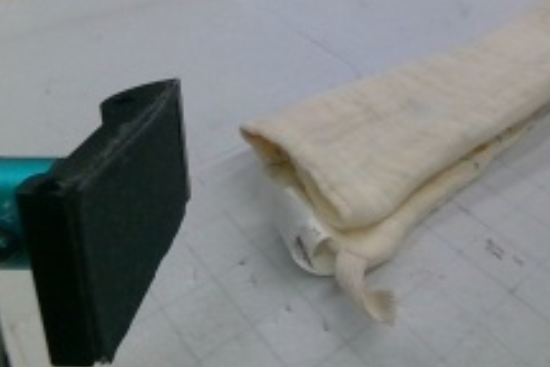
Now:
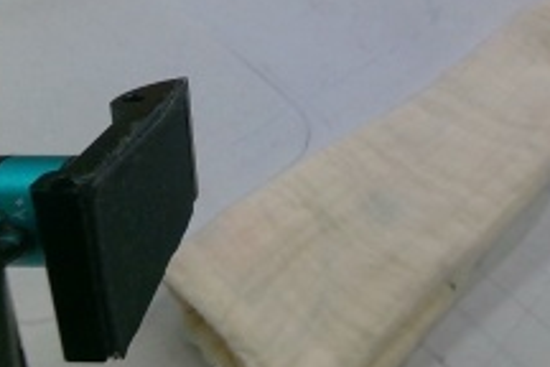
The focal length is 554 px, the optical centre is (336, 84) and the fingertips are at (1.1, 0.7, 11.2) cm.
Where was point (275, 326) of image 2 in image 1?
[334, 165]
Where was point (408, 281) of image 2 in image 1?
[437, 145]
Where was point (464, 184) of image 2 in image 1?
[483, 93]
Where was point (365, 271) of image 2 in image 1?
[403, 143]
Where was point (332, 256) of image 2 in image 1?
[377, 135]
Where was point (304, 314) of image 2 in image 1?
[355, 166]
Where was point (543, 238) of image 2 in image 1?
out of view
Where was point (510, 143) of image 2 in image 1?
[522, 70]
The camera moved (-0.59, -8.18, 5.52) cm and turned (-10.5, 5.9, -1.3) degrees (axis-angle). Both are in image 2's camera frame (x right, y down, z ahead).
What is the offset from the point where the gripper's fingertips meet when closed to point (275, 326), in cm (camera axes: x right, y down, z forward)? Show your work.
Match in image 1: (334, 165)
Lens distortion: small
With the camera's turn undone = (334, 165) rotated by (10.5, -5.9, 1.3) degrees = (276, 62)
Shift in y = 62 - 326 = -264 px
Pixels from centre = 62 - 84 = -22 px
Depth = (focal length · move down - pixels from centre · move ahead) / shift = (554 · (-8.18) - (-22) · 5.52) / (-264) = (-4531.72 - (-121.44)) / (-264) = -4410.28 / (-264) = 16.7 cm
Right of the camera = (x - centre x) · depth / focal length = (275 - 336) · 16.7 / 554 = -1.8 cm
Down from the camera = (y - centre y) · depth / focal length = (326 - 84) · 16.7 / 554 = 7.3 cm
Offset = (right, down, depth) - fingertips = (-1.8, 7.3, 16.7) - (1.1, 0.7, 11.2) = (-2.9, 6.6, 5.5) cm
If I closed now, would that point be between the fingertips? no
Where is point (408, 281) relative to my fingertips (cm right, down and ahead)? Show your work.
Match in image 1: (437, 145)
Lens distortion: small
With the camera's turn undone = (437, 145) rotated by (10.5, -5.9, 1.3) degrees = (378, 45)
Shift in y = 45 - 281 = -236 px
Pixels from centre = 45 - 84 = -39 px
Depth = (focal length · move down - pixels from centre · move ahead) / shift = (554 · (-8.18) - (-39) · 5.52) / (-236) = (-4531.72 - (-215.28)) / (-236) = -4316.44 / (-236) = 18.3 cm
Right of the camera = (x - centre x) · depth / focal length = (408 - 336) · 18.3 / 554 = 2.4 cm
Down from the camera = (y - centre y) · depth / focal length = (281 - 84) · 18.3 / 554 = 6.5 cm
Offset = (right, down, depth) - fingertips = (2.4, 6.5, 18.3) - (1.1, 0.7, 11.2) = (1.3, 5.8, 7.1) cm
If I closed now, would that point be between the fingertips? no
